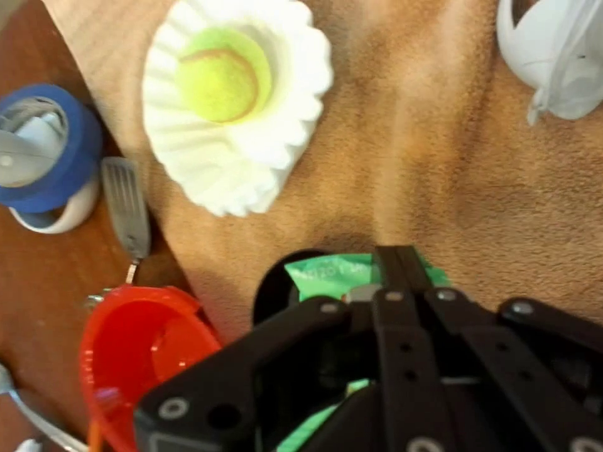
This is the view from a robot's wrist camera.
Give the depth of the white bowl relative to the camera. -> 349 millimeters
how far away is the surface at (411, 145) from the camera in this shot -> 295 millimeters
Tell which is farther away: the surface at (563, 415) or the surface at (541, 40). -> the surface at (541, 40)
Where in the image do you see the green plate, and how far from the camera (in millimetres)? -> not in view
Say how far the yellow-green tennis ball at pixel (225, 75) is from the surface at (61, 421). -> 382 millimeters
